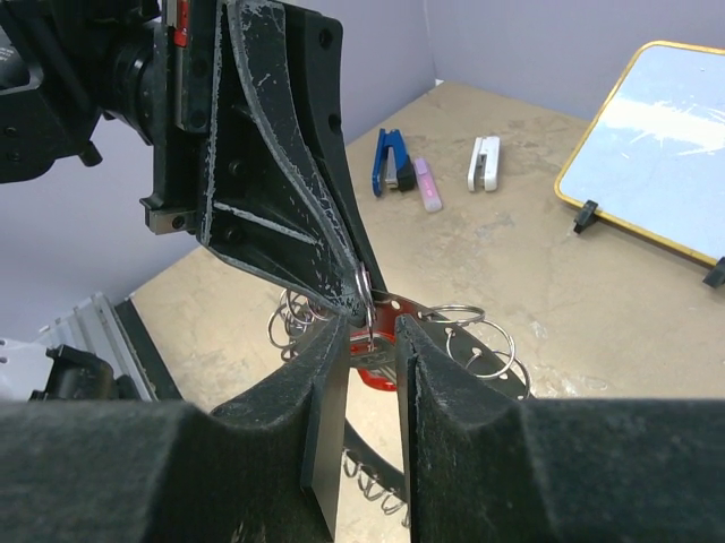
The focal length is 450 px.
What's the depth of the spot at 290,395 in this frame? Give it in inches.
It's roughly 3 inches from the lens.

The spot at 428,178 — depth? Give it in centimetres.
Somewhere near 67 centimetres.

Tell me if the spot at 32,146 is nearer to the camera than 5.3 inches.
No

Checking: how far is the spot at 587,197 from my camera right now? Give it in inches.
Close to 21 inches.

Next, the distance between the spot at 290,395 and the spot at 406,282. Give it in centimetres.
Approximately 49 centimetres.

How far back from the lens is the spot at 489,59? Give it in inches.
30 inches from the camera.

